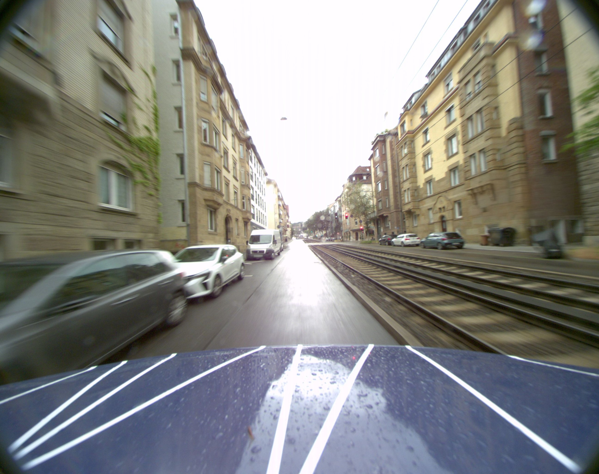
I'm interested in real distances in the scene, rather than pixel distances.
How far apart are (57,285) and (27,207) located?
18.1 ft

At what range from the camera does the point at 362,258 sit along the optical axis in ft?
48.7

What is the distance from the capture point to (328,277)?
8.59 metres

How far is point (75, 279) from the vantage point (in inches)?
93.7

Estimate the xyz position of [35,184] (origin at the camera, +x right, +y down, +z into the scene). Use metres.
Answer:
(-7.06, -1.45, 5.59)

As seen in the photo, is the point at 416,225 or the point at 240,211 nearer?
the point at 240,211

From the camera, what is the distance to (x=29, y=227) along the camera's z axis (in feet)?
17.7

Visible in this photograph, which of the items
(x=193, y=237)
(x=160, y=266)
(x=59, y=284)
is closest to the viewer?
(x=59, y=284)

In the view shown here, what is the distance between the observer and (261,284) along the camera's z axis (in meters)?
7.91

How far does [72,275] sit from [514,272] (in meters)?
11.3

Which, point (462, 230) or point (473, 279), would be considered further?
point (462, 230)

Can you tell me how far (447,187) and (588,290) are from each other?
69.1ft

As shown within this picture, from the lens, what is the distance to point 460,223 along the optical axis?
21.1 meters

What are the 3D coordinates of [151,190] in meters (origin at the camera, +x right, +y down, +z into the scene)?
(-7.09, -2.32, 9.96)

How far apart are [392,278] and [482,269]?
147 inches

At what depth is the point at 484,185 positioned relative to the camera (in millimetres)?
17229

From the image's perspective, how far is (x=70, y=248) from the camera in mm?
6354

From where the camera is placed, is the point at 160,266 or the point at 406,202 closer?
the point at 160,266

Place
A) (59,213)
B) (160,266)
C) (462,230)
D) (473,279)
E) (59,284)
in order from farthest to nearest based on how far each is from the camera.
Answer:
1. (462,230)
2. (473,279)
3. (59,213)
4. (160,266)
5. (59,284)

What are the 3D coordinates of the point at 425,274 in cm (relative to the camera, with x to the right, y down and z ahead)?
(465, 129, 783)

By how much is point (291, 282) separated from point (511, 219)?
60.4 feet

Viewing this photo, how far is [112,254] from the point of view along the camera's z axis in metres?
7.90

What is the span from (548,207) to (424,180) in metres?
12.9
